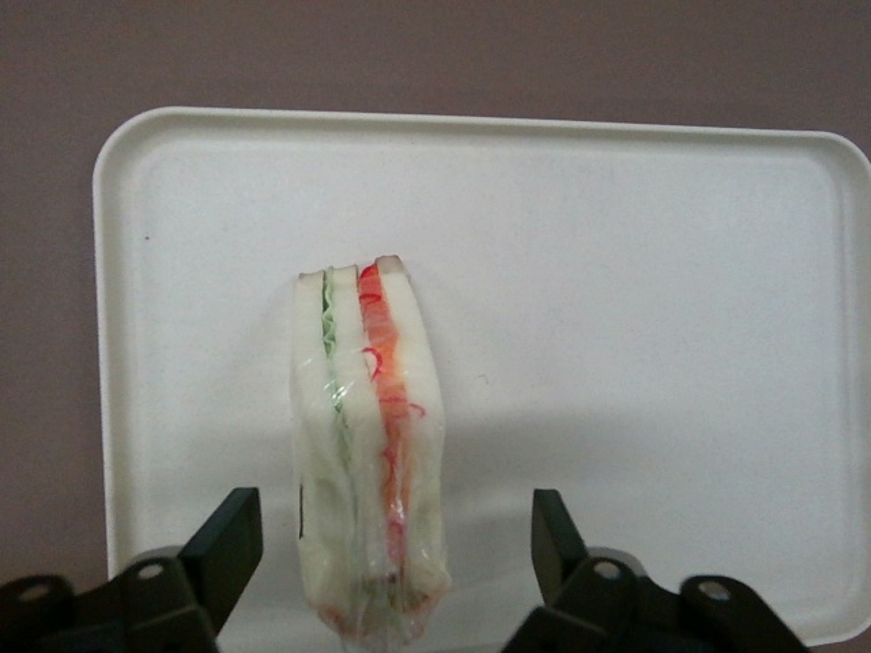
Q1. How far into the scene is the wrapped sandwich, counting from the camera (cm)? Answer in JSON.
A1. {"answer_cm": 17}

